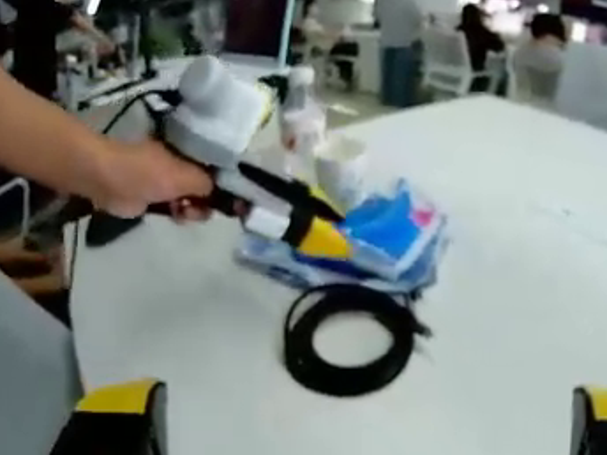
For this image, determine the depth of point (302,207). In meters, please. Answer in a sentence. It's about 0.32 metres away.
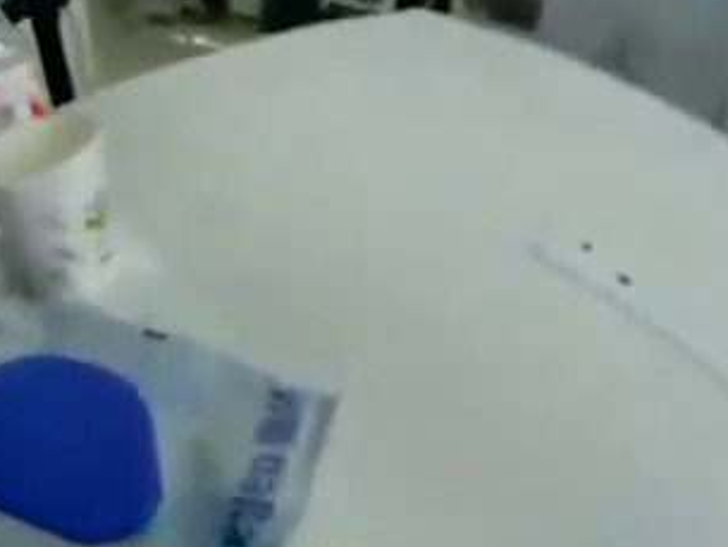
For this image, determine the depth of point (48,242). In meters, please. Answer in a sentence. It's about 0.20 metres away.
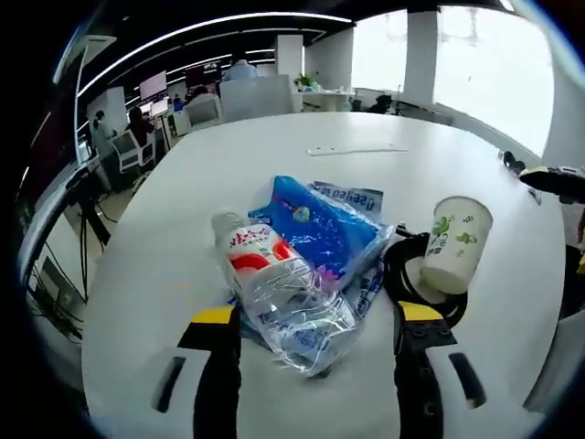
For this image, determine the depth of point (417,81). In meters, please. Answer in a sentence. It's about 1.96 metres away.
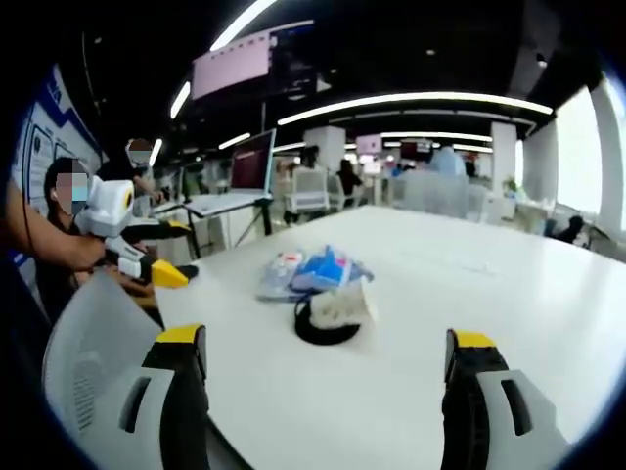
For this image, determine the depth of point (473,342). In meters, please. Answer in a sentence. It's about 0.07 metres away.
